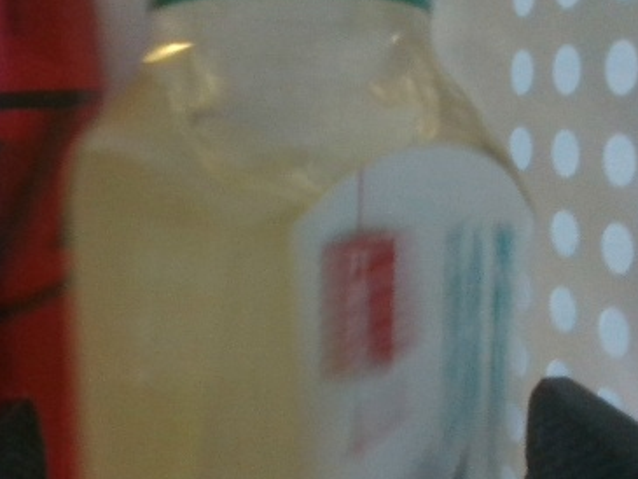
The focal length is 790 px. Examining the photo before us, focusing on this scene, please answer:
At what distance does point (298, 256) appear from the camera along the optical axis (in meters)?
0.191

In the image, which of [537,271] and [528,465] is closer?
[528,465]

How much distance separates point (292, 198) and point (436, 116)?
43 millimetres

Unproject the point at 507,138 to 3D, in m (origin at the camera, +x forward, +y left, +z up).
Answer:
(0.203, -0.047, 0.025)

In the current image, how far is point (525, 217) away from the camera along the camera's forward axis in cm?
20.6

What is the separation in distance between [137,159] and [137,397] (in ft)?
0.192

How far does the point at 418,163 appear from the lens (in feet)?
0.647

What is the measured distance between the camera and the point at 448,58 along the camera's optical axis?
0.665ft

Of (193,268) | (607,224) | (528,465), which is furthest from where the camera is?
(607,224)

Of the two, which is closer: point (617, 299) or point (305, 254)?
point (305, 254)

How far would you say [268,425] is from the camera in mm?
195

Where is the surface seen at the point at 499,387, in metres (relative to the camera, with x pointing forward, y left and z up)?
(0.212, -0.048, -0.039)

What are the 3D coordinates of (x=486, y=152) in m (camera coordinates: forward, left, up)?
(0.200, -0.042, 0.022)

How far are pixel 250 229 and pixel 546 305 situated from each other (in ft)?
0.267

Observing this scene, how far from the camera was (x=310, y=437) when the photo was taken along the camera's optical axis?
0.198 metres

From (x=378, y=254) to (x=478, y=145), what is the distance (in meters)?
0.037

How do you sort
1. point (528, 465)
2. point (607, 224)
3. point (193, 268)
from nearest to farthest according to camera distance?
point (528, 465) < point (193, 268) < point (607, 224)

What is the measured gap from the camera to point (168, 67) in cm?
19.8

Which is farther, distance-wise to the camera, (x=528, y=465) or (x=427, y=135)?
(x=427, y=135)

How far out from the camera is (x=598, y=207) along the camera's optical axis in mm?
208

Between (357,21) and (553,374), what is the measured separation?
0.350 ft

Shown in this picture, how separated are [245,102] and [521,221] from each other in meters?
0.077

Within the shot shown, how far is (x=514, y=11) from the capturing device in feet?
0.657
